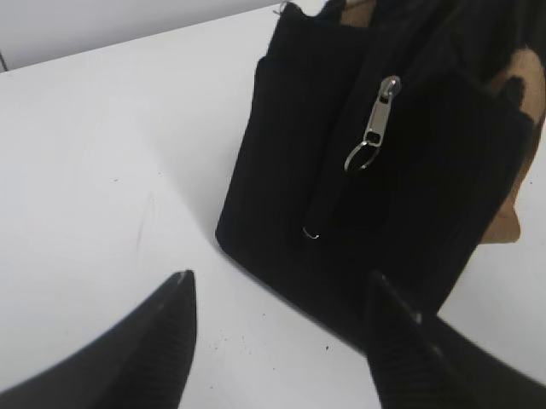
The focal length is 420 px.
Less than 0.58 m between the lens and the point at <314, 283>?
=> Yes.
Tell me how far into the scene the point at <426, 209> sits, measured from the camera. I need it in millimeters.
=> About 189 mm.
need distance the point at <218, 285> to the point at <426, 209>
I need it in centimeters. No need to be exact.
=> About 16 cm.
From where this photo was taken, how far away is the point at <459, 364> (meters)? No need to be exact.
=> About 0.07 m.
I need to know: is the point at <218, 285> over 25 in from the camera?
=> No.
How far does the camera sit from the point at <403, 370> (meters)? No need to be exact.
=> About 0.09 m.
